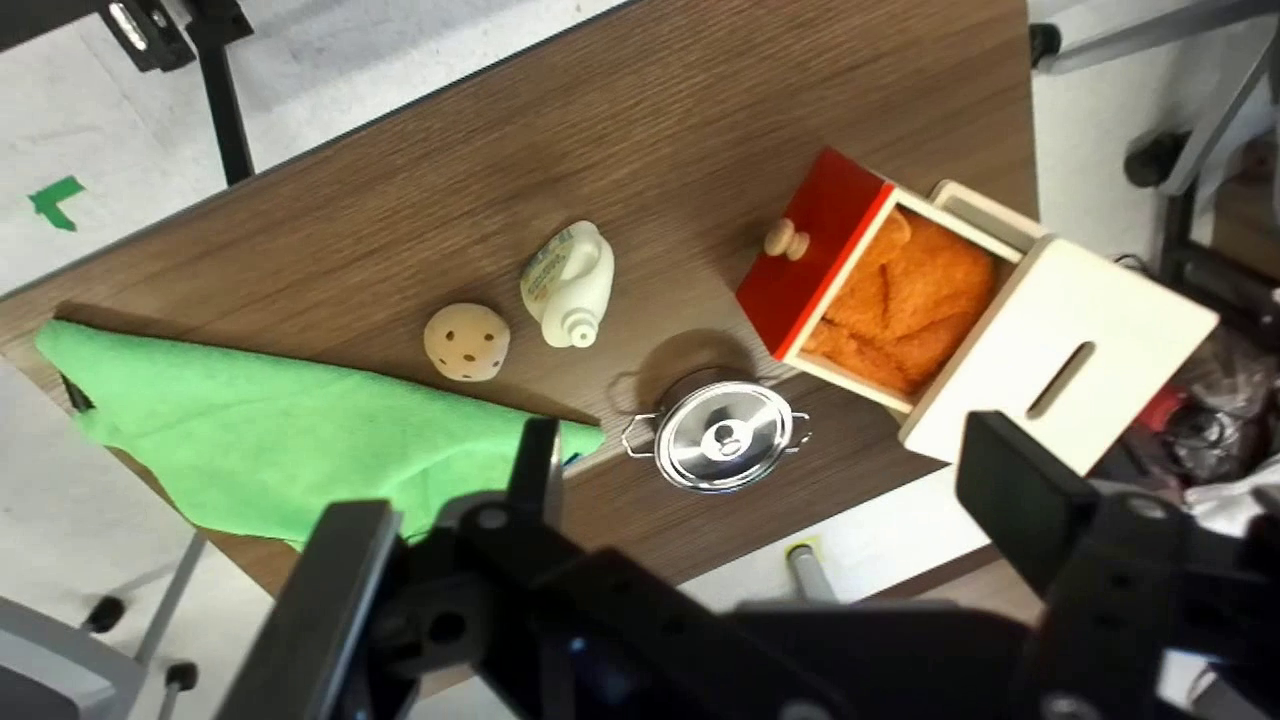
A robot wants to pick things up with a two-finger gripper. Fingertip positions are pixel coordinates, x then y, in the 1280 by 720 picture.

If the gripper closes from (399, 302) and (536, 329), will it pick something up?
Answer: No

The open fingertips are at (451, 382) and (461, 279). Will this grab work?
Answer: Yes

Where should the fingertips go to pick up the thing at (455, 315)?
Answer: [[415, 328], [513, 341]]

